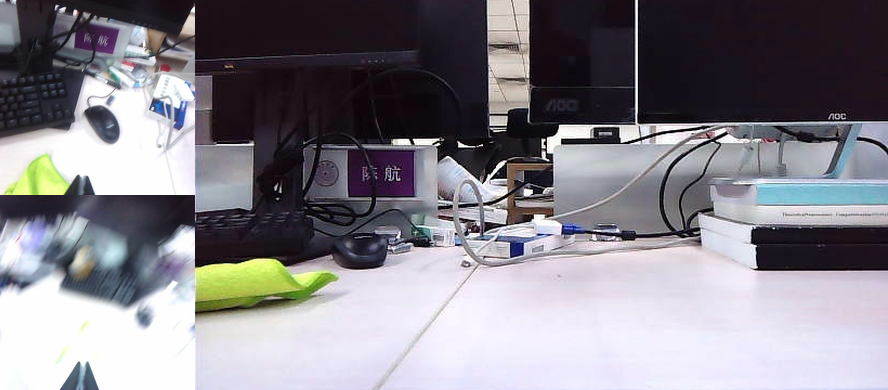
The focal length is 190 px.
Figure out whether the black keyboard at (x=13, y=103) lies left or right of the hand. Left.
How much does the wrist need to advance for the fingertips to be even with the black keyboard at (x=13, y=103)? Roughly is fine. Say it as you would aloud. Twenty-nine centimetres.
